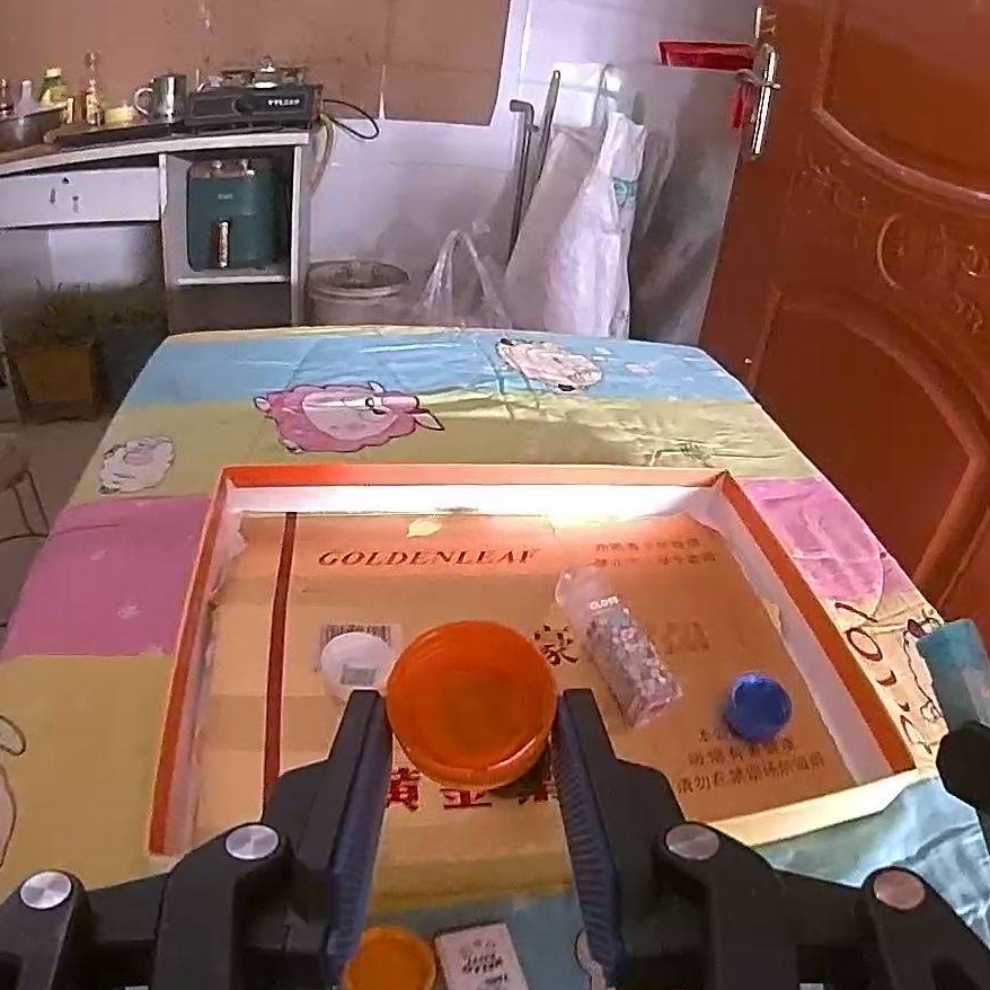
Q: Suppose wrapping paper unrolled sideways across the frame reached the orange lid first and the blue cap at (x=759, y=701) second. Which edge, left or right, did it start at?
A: Left.
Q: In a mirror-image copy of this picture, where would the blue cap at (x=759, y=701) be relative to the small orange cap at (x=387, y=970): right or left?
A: Left.
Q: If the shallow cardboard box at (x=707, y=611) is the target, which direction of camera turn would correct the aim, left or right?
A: Right.
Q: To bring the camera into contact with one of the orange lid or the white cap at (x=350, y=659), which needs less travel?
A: The orange lid.
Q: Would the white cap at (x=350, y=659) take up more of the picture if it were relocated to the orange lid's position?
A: Yes.
